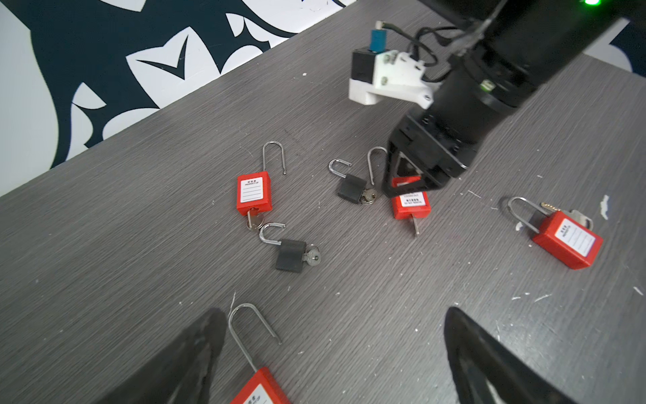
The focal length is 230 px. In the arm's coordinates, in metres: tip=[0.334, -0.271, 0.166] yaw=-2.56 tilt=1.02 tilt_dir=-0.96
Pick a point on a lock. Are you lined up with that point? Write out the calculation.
Lock: pixel (564, 236)
Where the gripper would land if it went straight down: (337, 333)
Offset right in the picture ≈ 0.245 m
Offset up in the picture ≈ 0.080 m
Picture right, in the arm's axes = (cos(yaw), sin(yaw)) = (cos(-2.56), sin(-2.56)) = (-0.836, -0.549)
Picture up, in the arm's axes = (-sin(yaw), cos(yaw)) = (0.549, -0.836)
Move = offset right × picture right + offset up × picture up = 0.245 × (-0.836, -0.549) + 0.080 × (0.549, -0.836) = (-0.161, -0.201) m
Goal = tip + move = (0.334, -0.271) + (-0.161, -0.201) = (0.173, -0.472) m
Distance to move = √((-0.161)² + (-0.201)²) = 0.258 m
Lined up (within 0.02 m)? 0.258 ≥ 0.02, so no
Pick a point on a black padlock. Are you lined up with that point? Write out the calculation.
Black padlock: pixel (297, 253)
Where the gripper would land if it went straight down: (337, 333)
Offset right in the picture ≈ -0.043 m
Offset up in the picture ≈ 0.073 m
Picture right, in the arm's axes = (cos(yaw), sin(yaw)) = (cos(-2.56), sin(-2.56)) = (-0.836, -0.549)
Picture up, in the arm's axes = (-sin(yaw), cos(yaw)) = (0.549, -0.836)
Move = offset right × picture right + offset up × picture up = -0.043 × (-0.836, -0.549) + 0.073 × (0.549, -0.836) = (0.076, -0.037) m
Goal = tip + move = (0.334, -0.271) + (0.076, -0.037) = (0.410, -0.308) m
Distance to move = √(0.076² + (-0.037)²) = 0.085 m
Lined up (within 0.02 m)? 0.085 ≥ 0.02, so no
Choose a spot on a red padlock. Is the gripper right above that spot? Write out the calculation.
Red padlock: pixel (254, 184)
Where the gripper would land if it went straight down: (337, 333)
Offset right in the picture ≈ -0.100 m
Offset up in the picture ≈ 0.153 m
Picture right, in the arm's axes = (cos(yaw), sin(yaw)) = (cos(-2.56), sin(-2.56)) = (-0.836, -0.549)
Picture up, in the arm's axes = (-sin(yaw), cos(yaw)) = (0.549, -0.836)
Move = offset right × picture right + offset up × picture up = -0.100 × (-0.836, -0.549) + 0.153 × (0.549, -0.836) = (0.168, -0.073) m
Goal = tip + move = (0.334, -0.271) + (0.168, -0.073) = (0.502, -0.344) m
Distance to move = √(0.168² + (-0.073)²) = 0.183 m
Lined up (within 0.02 m)? 0.183 ≥ 0.02, so no
